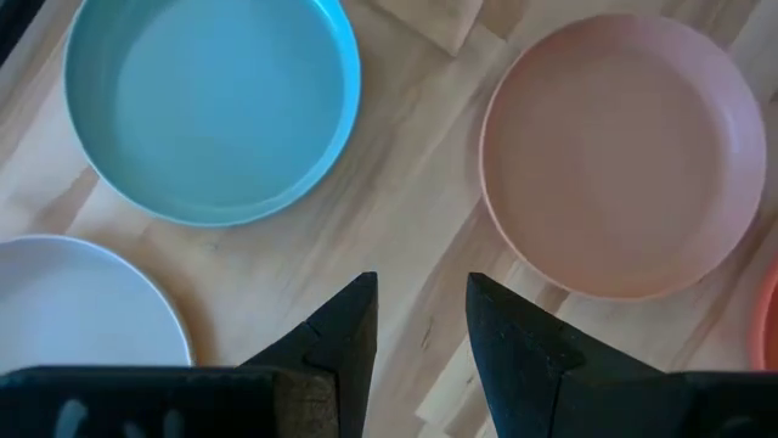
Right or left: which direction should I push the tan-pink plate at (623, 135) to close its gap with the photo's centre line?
left
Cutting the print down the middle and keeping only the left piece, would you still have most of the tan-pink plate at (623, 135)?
no
